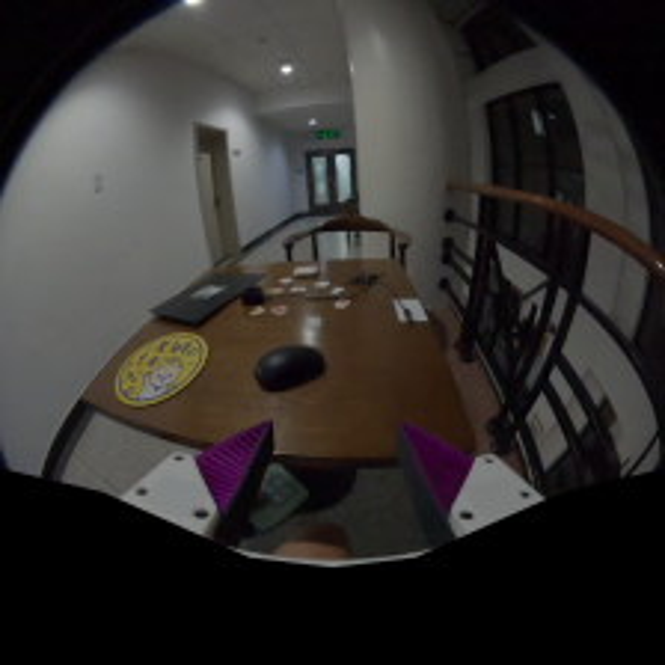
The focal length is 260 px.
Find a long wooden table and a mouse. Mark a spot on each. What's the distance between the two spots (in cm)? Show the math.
Long wooden table: at (357, 387), depth: about 36.3 cm
Mouse: at (289, 366), depth: about 37.2 cm
Gap across the image: about 10.2 cm
Depth gap = 37.2 - 36.3 = 0.9 cm
Distance = sqrt(gap across the image^2 + depth gap^2) = sqrt(10.2^2 + 0.9^2) = 10.2 cm
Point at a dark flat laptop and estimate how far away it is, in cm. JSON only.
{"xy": [203, 301], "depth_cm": 63.3}
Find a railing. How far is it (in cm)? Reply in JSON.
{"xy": [529, 298], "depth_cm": 73.0}
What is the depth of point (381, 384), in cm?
36.6
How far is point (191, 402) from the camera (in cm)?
34.5
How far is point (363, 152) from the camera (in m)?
1.528
